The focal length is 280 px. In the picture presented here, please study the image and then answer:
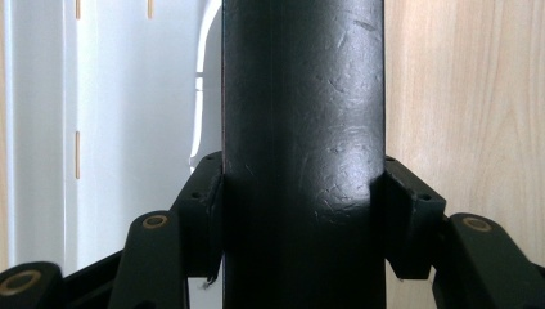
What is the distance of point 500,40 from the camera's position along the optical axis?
0.580ft

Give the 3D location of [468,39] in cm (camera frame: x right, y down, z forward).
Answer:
(12.6, -7.4, 17.8)

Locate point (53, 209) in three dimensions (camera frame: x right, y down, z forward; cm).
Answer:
(-16.4, 4.1, 20.7)

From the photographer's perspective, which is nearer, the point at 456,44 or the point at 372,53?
the point at 372,53

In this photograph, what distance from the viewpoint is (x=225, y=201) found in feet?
0.279

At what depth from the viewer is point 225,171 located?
0.280ft

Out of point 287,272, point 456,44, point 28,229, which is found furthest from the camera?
point 28,229

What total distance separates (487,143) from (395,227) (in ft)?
0.496

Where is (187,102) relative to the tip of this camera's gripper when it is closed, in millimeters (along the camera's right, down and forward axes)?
(-70, -45, 85)

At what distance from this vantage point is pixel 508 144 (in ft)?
0.591

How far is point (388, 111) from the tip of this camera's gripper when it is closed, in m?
0.106

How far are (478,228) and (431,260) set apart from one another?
0.015 metres

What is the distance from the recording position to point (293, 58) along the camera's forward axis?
7.9 centimetres

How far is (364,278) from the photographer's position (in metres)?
0.081

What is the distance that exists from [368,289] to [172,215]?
0.059 meters

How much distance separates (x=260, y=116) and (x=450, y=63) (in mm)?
163

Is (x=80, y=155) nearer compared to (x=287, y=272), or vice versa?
(x=287, y=272)

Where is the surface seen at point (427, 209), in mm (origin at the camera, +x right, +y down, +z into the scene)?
(39, 14, 70)

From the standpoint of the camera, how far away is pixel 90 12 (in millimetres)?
199

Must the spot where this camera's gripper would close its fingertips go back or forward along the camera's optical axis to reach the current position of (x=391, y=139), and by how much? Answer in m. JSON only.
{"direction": "forward", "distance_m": 0.074}

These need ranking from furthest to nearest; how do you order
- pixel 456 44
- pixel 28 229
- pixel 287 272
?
pixel 28 229 > pixel 456 44 > pixel 287 272

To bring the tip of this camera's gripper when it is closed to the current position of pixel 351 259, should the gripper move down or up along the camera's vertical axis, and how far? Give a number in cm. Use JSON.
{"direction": "down", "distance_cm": 2.3}

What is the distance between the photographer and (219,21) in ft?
0.629

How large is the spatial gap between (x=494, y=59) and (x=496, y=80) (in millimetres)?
13

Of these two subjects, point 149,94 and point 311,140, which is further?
point 149,94

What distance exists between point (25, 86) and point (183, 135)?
10.4cm

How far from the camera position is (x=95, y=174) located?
20.8 cm
